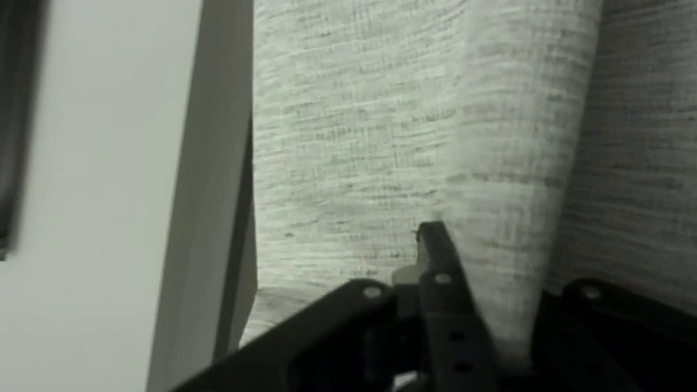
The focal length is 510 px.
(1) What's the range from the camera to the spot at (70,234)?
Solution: 1.20 m
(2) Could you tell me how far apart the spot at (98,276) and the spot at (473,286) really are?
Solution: 1.28 m
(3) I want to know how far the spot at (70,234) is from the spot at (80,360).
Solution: 0.31 m
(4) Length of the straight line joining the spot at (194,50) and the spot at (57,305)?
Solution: 0.68 m
